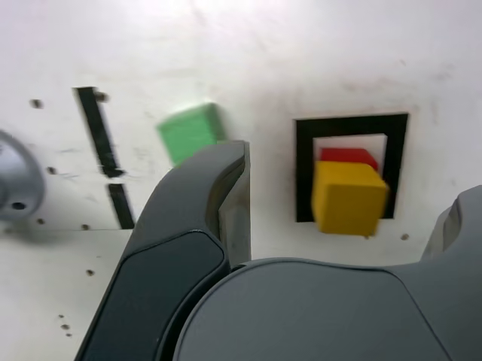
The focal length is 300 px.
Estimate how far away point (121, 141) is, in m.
0.276
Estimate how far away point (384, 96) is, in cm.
24.1
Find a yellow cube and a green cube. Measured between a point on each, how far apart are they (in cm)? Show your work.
Yellow cube: at (349, 195), depth ≈ 20.8 cm
Green cube: at (194, 128), depth ≈ 22.3 cm
Offset in the image plane ≈ 12.2 cm
Depth offset = 22.3 − 20.8 = 1.5 cm
Total distance = √(offset in the image plane² + depth offset²) = √(12.2² + 1.5²) = 12.3 cm
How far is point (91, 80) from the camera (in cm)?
25.4
